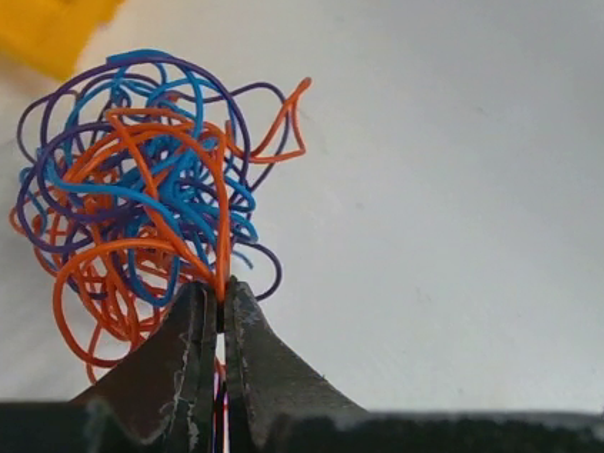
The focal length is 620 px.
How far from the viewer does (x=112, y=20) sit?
0.944 feet

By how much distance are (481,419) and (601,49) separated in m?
0.49

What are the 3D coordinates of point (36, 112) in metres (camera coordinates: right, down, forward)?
(-0.117, -0.050, 0.258)

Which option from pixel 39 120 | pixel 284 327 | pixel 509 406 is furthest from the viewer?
pixel 509 406

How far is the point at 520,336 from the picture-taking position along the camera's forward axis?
35.0 centimetres

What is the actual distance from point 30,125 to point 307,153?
0.445 ft

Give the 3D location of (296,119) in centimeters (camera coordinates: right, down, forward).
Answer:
(-0.5, -5.5, 32.1)

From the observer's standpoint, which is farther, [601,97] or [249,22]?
[601,97]

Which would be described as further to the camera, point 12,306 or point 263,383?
point 12,306

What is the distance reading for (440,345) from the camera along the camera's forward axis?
32.4 centimetres

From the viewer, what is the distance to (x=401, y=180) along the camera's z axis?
34.3 centimetres

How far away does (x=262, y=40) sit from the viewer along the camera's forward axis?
32.6 centimetres

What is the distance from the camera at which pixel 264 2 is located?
0.33 metres

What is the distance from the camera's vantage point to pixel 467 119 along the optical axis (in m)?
0.38

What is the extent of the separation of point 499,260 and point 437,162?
64mm

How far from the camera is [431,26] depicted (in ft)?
1.27

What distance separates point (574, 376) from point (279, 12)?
0.842 feet

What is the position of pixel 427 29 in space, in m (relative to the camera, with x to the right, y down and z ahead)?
(0.074, -0.120, 0.386)

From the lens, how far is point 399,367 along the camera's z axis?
30.9cm

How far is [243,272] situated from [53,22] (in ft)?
0.44

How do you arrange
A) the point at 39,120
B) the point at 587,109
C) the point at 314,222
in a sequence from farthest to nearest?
the point at 587,109 → the point at 314,222 → the point at 39,120

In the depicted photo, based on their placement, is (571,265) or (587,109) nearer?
(571,265)

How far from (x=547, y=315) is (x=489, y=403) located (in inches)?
2.68
